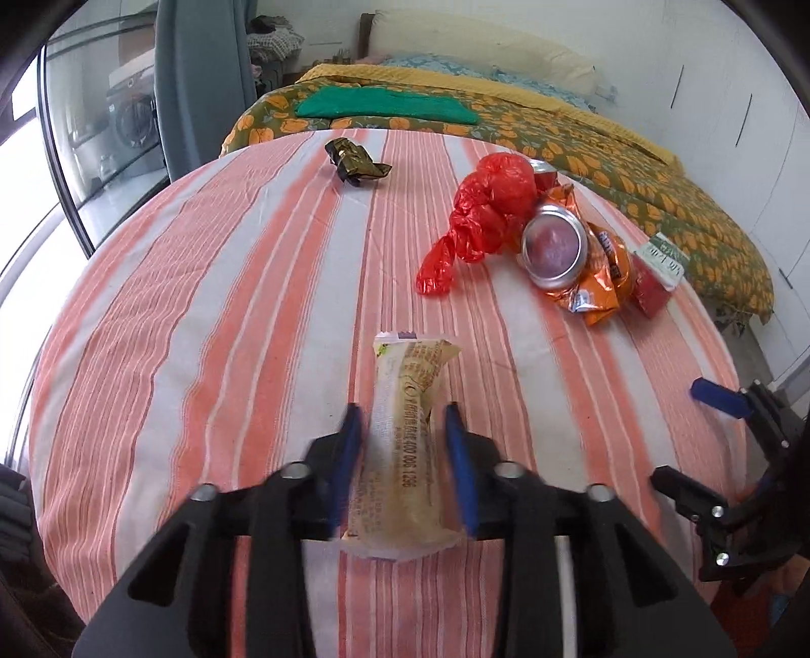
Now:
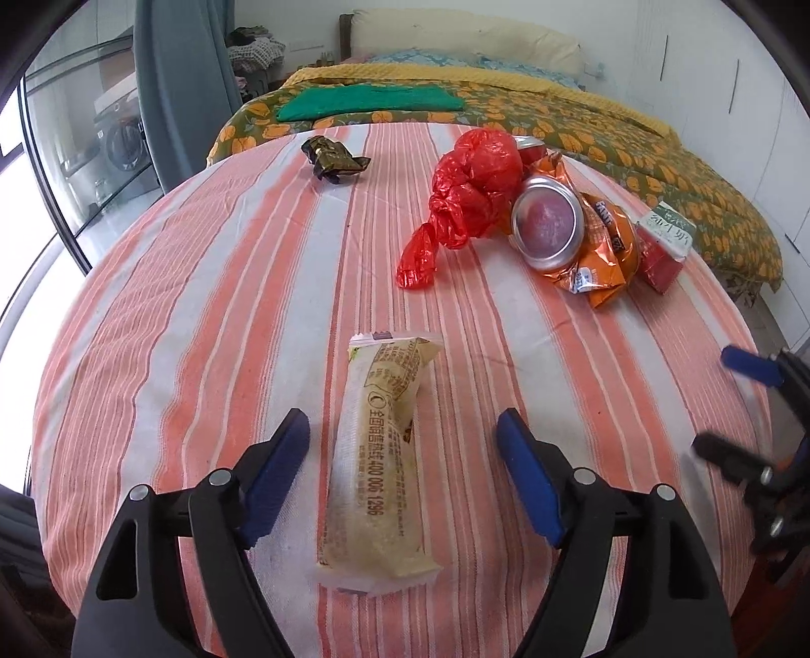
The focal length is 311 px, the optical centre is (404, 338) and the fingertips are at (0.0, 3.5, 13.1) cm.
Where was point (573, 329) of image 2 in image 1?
[569, 343]
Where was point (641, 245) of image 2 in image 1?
[636, 274]
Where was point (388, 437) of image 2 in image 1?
[420, 422]
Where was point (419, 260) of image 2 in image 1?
[438, 270]
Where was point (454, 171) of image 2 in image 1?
[477, 192]
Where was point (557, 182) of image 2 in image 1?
[566, 211]
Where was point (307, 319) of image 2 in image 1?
[331, 314]
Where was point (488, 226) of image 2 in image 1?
[501, 244]
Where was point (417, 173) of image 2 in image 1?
[434, 185]
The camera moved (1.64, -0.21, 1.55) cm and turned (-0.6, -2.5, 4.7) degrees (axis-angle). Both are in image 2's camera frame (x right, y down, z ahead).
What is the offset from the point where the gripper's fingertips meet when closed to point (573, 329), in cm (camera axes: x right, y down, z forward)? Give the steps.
In image 1: (569, 343)
Lens distortion: large, but it mostly cancels out here
Without the rotation = (569, 343) rotated by (0.6, 2.5, -4.7) degrees = (587, 325)
Parallax in x = 587 - 573 = 14 px
Pixels from centre = 587 - 404 = 183 px
Depth = (focal length * move right - pixels from centre * move ahead) / parallax = (311 * 1.64 - 183 * 1.55) / 14 = (510.04 - 283.65) / 14 = 226.39 / 14 = 16.2 cm
Right of the camera ~ 9.9 cm
Down from the camera ~ -0.6 cm
Offset = (right, down, depth) - fingertips = (9.9, -0.6, 16.2) - (0.0, 3.5, 13.1) = (9.9, -4.1, 3.1) cm
Is that point where the fingertips would close? no
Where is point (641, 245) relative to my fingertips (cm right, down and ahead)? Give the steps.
In image 1: (636, 274)
Lens distortion: too large to triangulate
Estimated depth ~ 15.2 cm
Right of the camera ~ 15.5 cm
Down from the camera ~ -6.1 cm
Offset = (right, down, depth) - fingertips = (15.5, -6.1, 15.2) - (0.0, 3.5, 13.1) = (15.5, -9.6, 2.1) cm
Is that point where the fingertips would close? no
